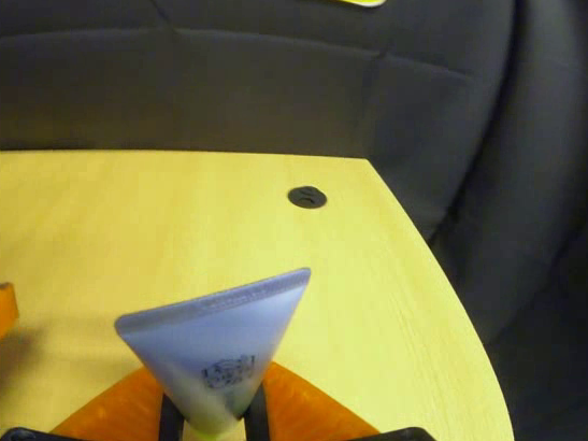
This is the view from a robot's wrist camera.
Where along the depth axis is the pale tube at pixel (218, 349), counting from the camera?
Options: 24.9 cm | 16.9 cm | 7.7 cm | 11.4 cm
7.7 cm
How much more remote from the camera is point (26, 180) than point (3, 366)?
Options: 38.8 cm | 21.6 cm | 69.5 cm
21.6 cm
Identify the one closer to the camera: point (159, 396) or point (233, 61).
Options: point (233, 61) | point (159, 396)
point (159, 396)
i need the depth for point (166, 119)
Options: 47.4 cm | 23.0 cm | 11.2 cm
47.4 cm
